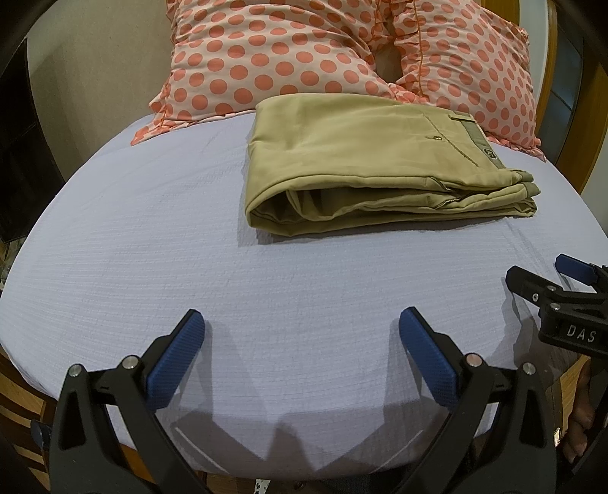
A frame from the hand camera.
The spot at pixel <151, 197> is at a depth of 190 mm.
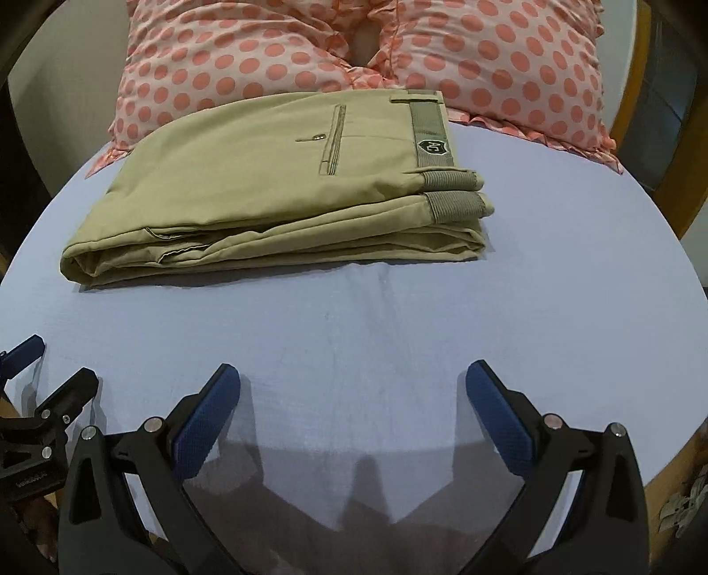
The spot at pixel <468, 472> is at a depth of 87 mm.
